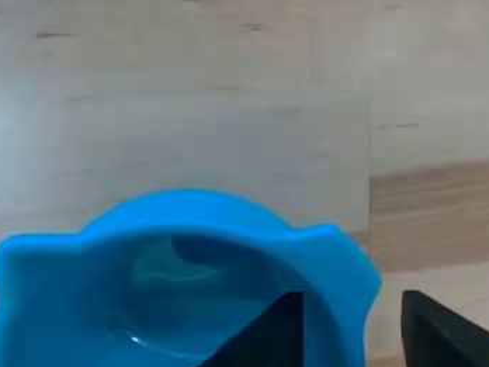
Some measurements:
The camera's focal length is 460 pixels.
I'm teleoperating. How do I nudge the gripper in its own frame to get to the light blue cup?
5.6 centimetres to the left, 0.3 centimetres up and 0.1 centimetres forward to reach the light blue cup.
